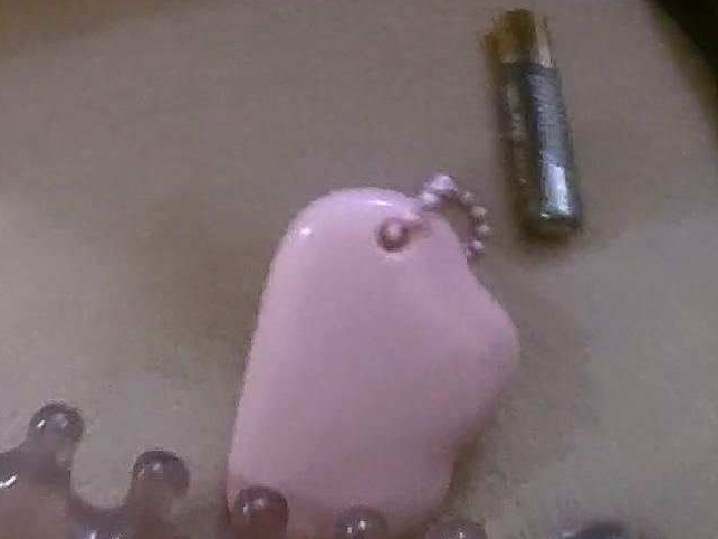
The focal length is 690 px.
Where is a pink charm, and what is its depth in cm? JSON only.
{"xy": [383, 358], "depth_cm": 8.7}
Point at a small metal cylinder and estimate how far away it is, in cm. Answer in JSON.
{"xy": [532, 106], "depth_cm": 10.1}
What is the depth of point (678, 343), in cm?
10.5
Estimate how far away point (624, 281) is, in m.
0.10
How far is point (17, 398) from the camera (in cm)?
9.9
